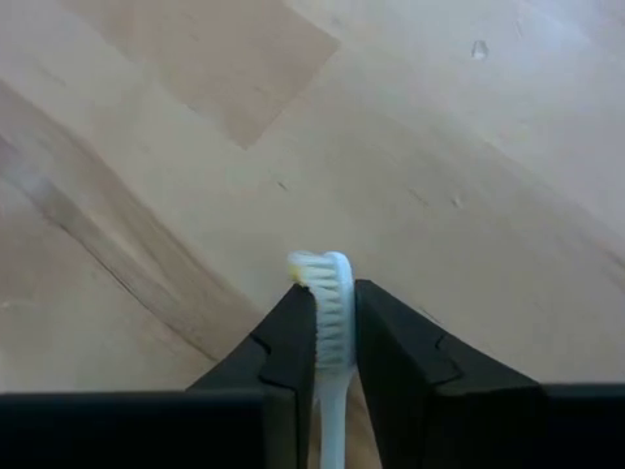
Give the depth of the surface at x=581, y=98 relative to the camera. 12.6 cm, roughly.
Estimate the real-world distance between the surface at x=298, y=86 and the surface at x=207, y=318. 7.5 cm
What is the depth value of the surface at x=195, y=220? I'd estimate 12.4 cm.
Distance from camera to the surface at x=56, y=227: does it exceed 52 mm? Yes.
